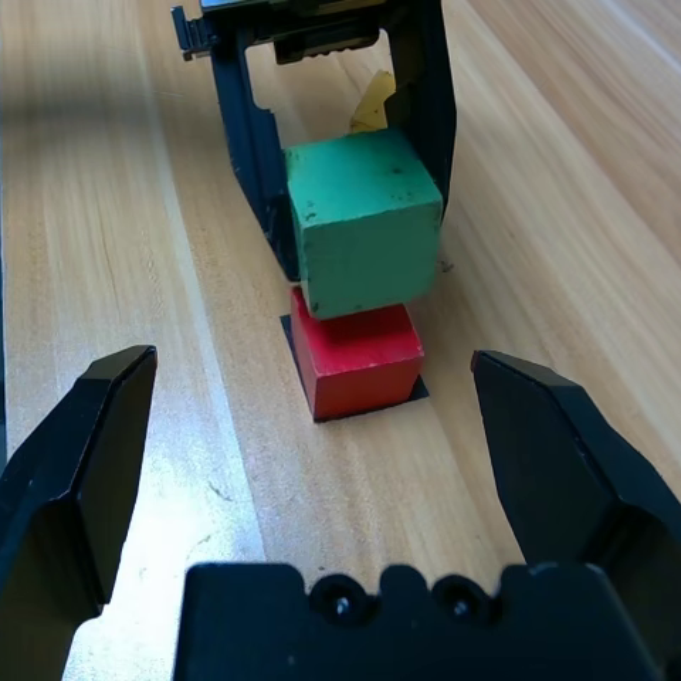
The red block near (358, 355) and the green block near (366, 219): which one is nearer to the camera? green block
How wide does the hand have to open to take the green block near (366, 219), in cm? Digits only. 4.2
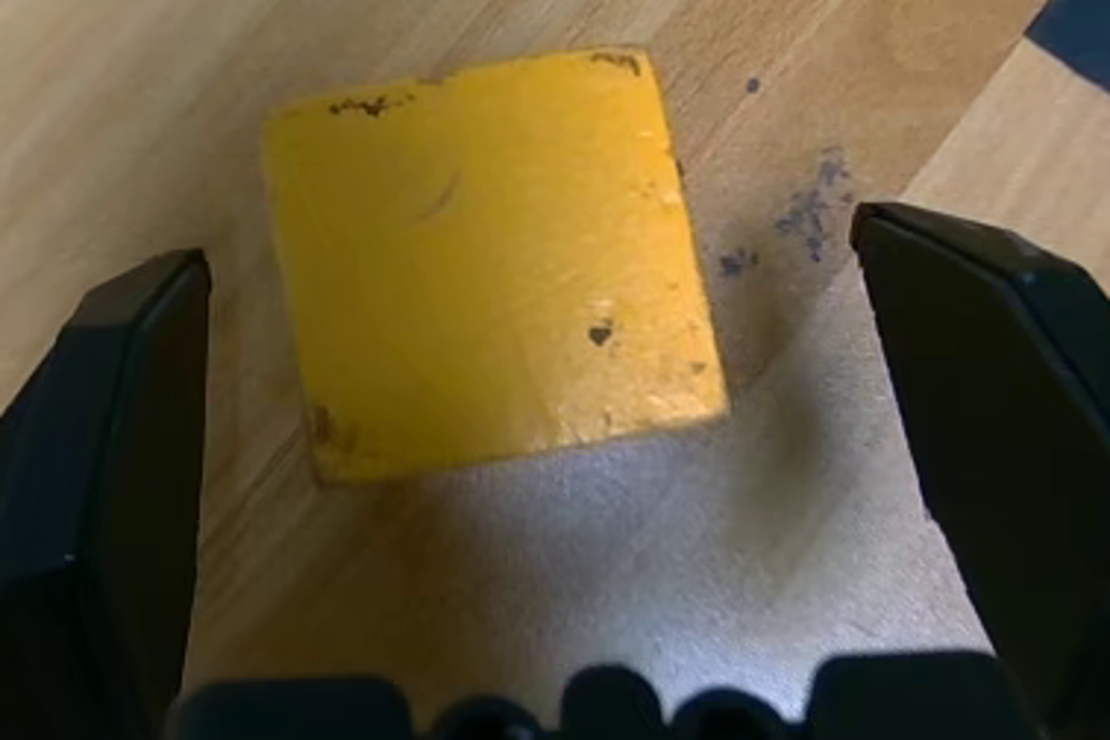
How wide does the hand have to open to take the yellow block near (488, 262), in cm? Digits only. 3.8
